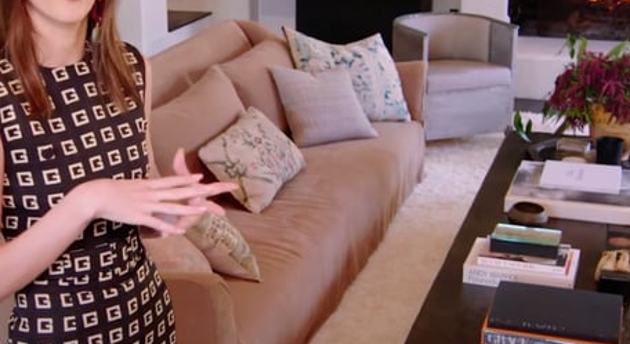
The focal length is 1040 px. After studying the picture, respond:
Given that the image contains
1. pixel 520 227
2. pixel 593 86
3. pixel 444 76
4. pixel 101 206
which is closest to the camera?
pixel 101 206

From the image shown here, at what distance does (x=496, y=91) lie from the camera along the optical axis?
216 inches

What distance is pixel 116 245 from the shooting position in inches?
63.5

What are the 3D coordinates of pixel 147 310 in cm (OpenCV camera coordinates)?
(-27, 22, 168)

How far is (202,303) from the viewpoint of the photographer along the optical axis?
106 inches

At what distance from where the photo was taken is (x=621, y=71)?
391 cm

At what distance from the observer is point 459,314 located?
9.38ft

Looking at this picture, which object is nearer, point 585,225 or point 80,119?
point 80,119

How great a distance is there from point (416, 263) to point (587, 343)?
1.58 meters

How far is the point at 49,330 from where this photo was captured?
158 cm

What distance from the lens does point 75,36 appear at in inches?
62.9

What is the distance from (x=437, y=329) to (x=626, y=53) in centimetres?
176

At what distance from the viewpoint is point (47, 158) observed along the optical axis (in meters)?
1.54

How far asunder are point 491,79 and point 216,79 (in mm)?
1955

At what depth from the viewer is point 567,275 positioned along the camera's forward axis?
299 cm

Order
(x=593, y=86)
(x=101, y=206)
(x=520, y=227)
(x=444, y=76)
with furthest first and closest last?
1. (x=444, y=76)
2. (x=593, y=86)
3. (x=520, y=227)
4. (x=101, y=206)

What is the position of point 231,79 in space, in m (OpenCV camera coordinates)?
(-0.34, -0.37, 4.19)

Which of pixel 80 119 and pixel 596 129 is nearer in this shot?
pixel 80 119

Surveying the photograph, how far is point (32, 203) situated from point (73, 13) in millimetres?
289

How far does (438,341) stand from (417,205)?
2.06 m

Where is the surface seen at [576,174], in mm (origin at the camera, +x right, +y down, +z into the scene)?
(945, 9, 3760)

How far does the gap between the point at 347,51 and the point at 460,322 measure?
2.25m
